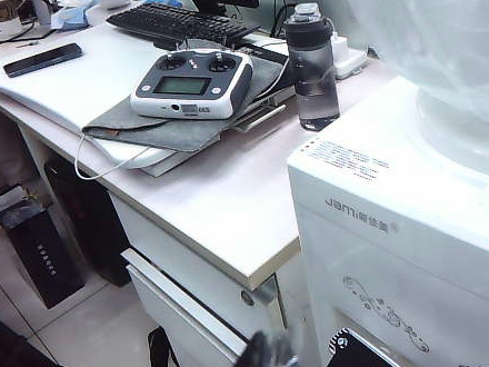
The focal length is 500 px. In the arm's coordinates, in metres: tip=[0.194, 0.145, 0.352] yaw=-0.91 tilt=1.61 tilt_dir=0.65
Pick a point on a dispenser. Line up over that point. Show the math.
Dispenser: pixel (451, 208)
Going straight down, the gripper lands: below the picture
Offset right in the picture ≈ 0.076 m
Offset up in the picture ≈ 0.203 m
Picture right, in the arm's axes = (cos(yaw), sin(yaw)) = (cos(-0.91), sin(-0.91)) = (0.614, -0.790)
Picture up, in the arm's axes = (-sin(yaw), cos(yaw)) = (0.790, 0.614)
Move = offset right × picture right + offset up × picture up = 0.076 × (0.614, -0.790) + 0.203 × (0.790, 0.614) = (0.207, 0.065) m
Goal = tip + move = (0.194, 0.145) + (0.207, 0.065) = (0.401, 0.210) m
Length of the move = √(0.207² + 0.065²) = 0.217 m
Lined up already (within 0.02 m)? 0.217 ≥ 0.02, so no
